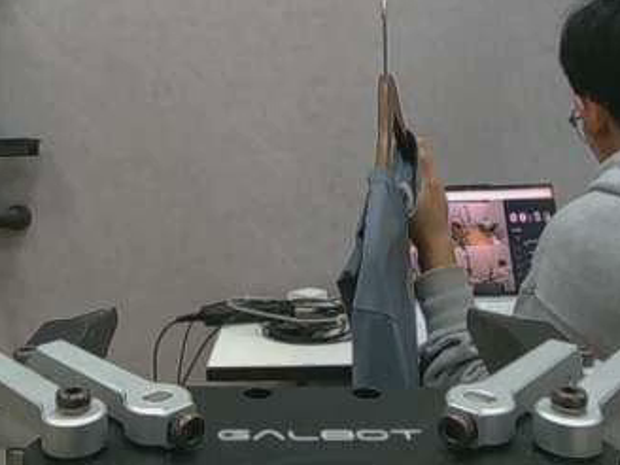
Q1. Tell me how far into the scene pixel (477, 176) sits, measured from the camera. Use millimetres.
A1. 1717

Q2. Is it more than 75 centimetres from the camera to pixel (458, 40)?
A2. yes

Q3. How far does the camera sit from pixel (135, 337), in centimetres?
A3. 174.2

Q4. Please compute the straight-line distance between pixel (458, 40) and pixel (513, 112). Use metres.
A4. 0.206

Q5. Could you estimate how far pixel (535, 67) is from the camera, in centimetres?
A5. 169.7

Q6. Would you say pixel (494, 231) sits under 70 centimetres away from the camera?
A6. no

